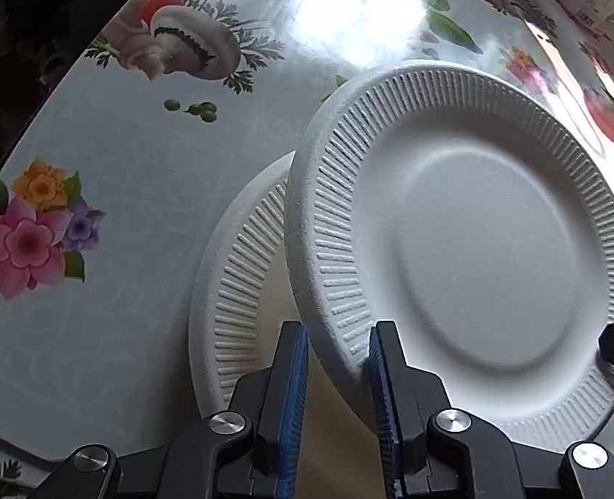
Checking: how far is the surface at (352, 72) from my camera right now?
Its depth is about 24.0 centimeters.
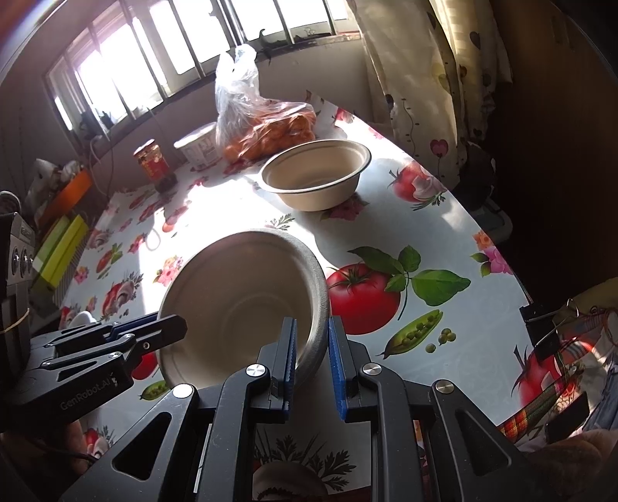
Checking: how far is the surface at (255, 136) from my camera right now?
Its depth is about 40.2 centimeters.
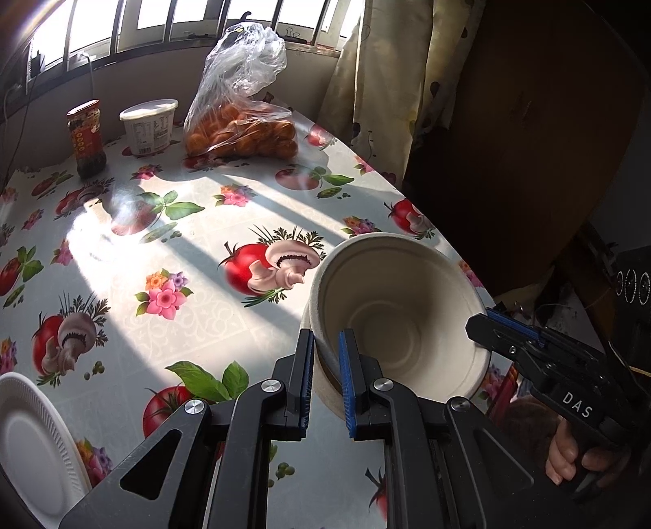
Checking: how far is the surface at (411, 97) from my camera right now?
Its depth is about 44.9 centimeters.
